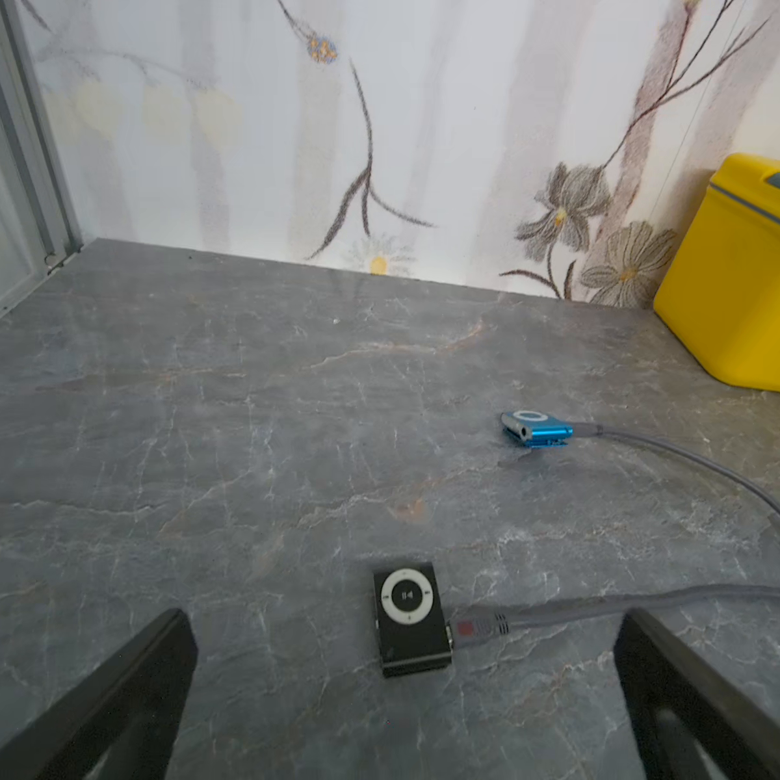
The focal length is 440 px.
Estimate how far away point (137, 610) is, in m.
0.181
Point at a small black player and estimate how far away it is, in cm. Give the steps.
Location: (412, 629)
Edge pixels: (376, 625), (442, 613)
Size in pixels = √((442 - 376)² + (625 - 613)²) = 67 px
Physical size ≈ 2.8 cm
Distance from the camera = focal length · physical size / size in pixels = 440 · 2.8 / 67 = 18.4 cm
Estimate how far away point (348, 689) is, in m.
0.172
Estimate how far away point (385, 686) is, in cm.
17.5
